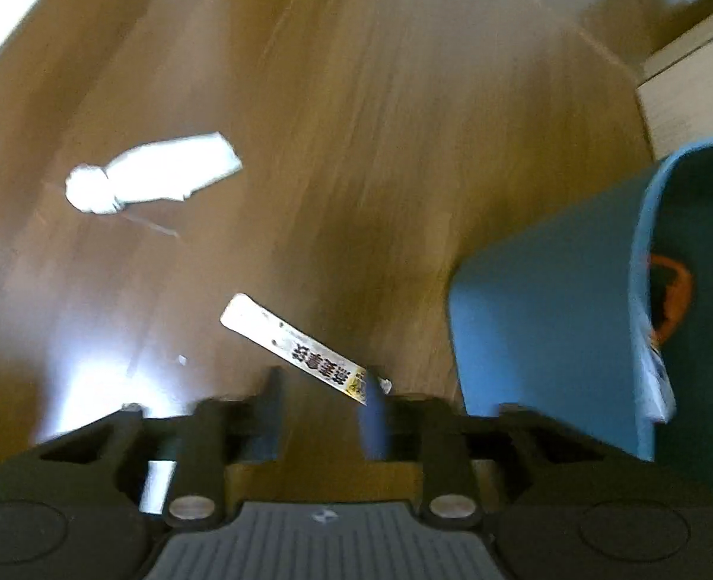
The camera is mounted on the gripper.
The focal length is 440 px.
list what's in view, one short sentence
A twisted white paper-like piece, a thin white strip with dark printing, a blue bin with a few things inside, and a black gripper over a brown wood-look floor.
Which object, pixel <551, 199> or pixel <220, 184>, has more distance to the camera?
pixel <551, 199>
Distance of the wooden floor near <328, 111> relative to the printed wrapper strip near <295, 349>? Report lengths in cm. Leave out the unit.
22.2
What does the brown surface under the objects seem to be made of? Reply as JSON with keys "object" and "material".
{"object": "brown surface", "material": "wood or wood-look laminate"}
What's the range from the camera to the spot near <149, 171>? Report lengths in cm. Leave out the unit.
34.5
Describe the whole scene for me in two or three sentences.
A black two-fingered gripper is held over a shiny brown wood-look floor. A printed white strip and a twisted white scrap lie on the floor, and a blue bin sits on the right with something orange inside. Bright light reflects off the floor on the left.
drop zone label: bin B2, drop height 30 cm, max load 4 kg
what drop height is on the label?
30 cm
